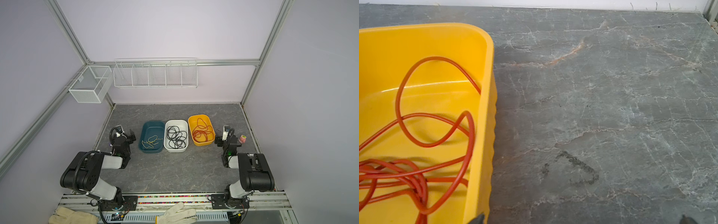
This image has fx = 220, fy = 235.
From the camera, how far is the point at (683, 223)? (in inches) 3.2 in
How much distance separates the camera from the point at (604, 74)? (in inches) 10.5 in
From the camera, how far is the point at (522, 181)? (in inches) 7.6 in
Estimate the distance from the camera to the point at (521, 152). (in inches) 8.3 in
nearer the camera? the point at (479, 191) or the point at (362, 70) the point at (479, 191)
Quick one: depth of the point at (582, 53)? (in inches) 11.8 in
